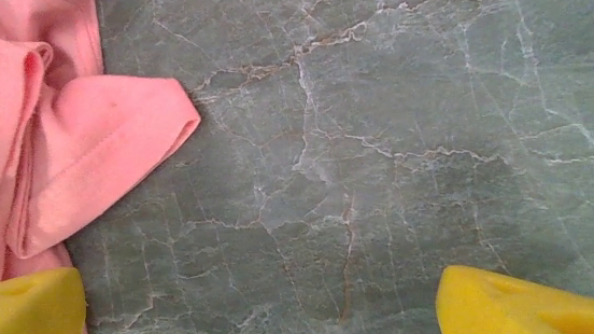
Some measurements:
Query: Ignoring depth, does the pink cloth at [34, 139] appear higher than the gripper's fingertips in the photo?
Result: yes
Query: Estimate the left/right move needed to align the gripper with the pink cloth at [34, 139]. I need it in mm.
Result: left by 91
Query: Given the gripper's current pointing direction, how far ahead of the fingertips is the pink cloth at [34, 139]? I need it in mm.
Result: 83
